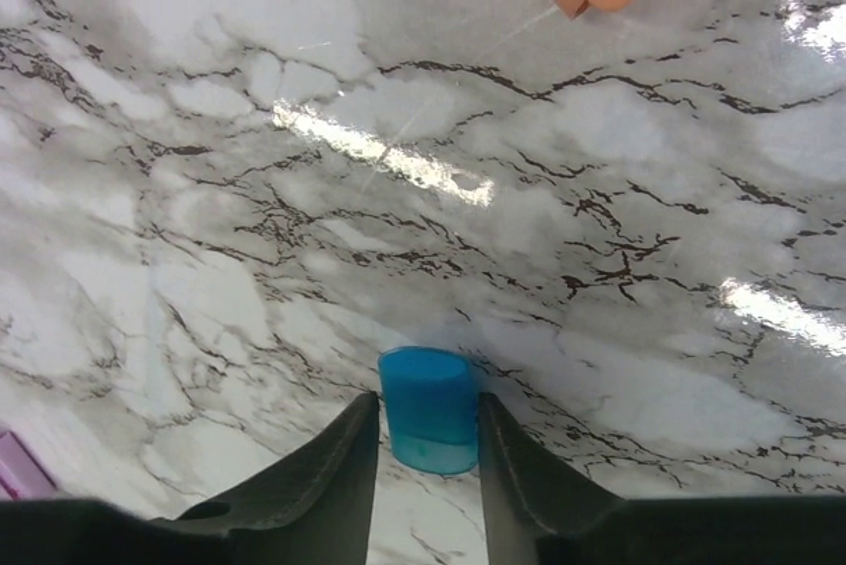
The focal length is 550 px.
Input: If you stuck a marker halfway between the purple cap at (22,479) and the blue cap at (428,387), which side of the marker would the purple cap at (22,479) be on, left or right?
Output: left
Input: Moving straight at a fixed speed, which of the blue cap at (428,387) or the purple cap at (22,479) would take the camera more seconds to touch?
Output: the purple cap
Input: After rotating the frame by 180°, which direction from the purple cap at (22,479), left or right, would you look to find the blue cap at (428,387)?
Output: left
